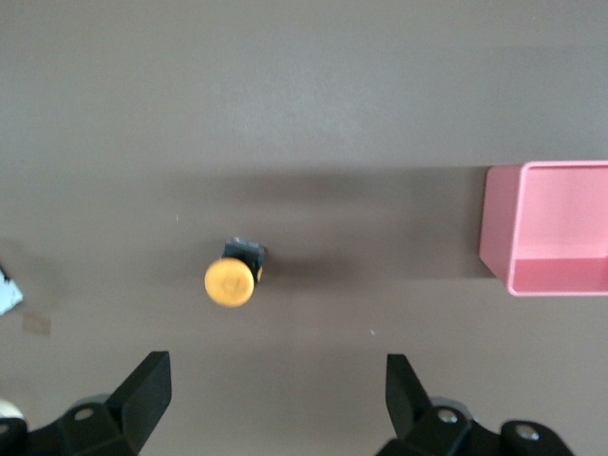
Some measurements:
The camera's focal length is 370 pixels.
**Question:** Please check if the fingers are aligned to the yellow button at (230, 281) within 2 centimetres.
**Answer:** No.

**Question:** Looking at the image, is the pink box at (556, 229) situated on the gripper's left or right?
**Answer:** Right.

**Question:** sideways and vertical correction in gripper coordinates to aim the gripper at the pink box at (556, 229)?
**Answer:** 25.8 centimetres right, 3.7 centimetres up.

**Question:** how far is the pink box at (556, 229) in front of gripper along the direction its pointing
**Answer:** About 19.7 centimetres.

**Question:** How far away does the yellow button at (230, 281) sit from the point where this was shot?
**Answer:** About 28.8 centimetres.

